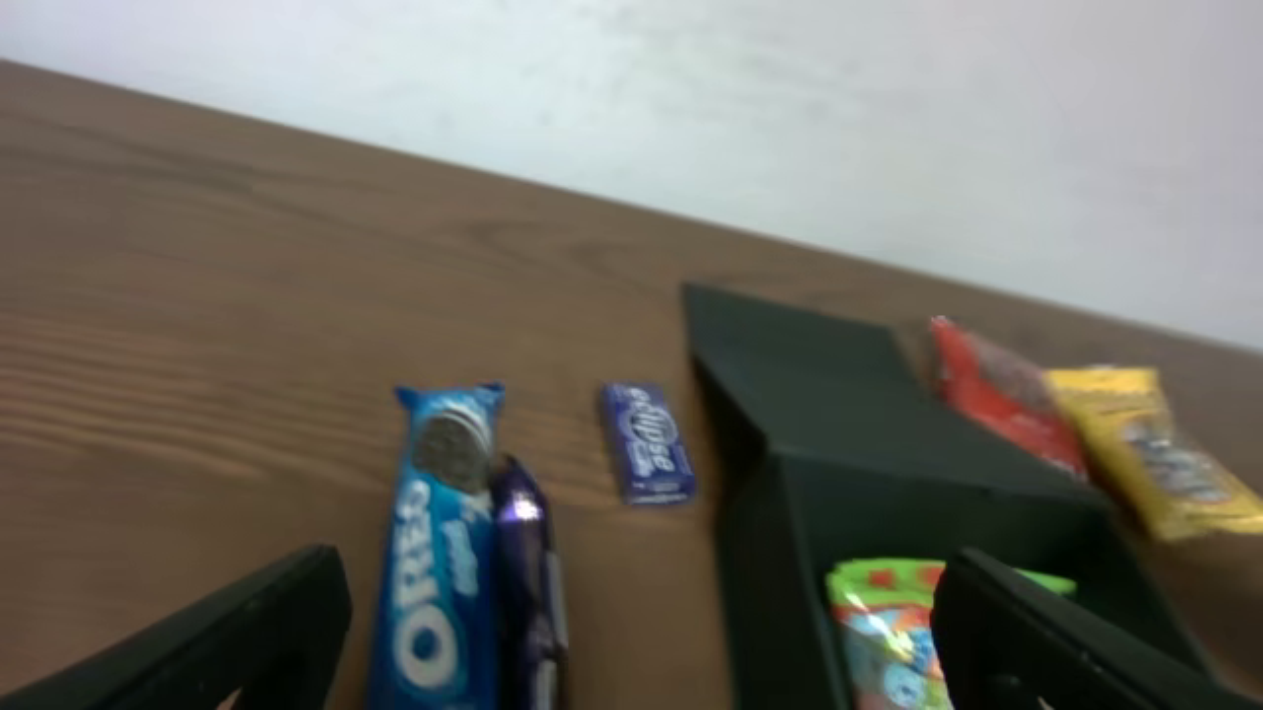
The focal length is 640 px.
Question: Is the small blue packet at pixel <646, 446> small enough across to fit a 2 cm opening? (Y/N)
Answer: N

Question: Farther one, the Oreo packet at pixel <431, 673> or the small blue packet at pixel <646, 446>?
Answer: small blue packet

